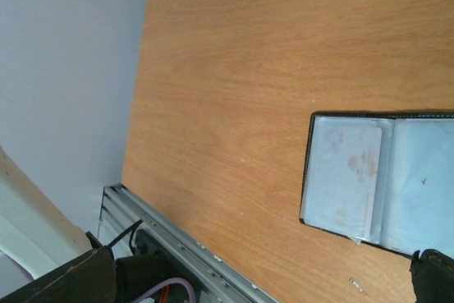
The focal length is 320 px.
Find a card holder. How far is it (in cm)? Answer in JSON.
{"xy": [416, 215], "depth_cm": 22.1}
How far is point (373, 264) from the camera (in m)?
0.251
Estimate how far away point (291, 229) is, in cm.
31.5
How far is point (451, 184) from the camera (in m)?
0.206
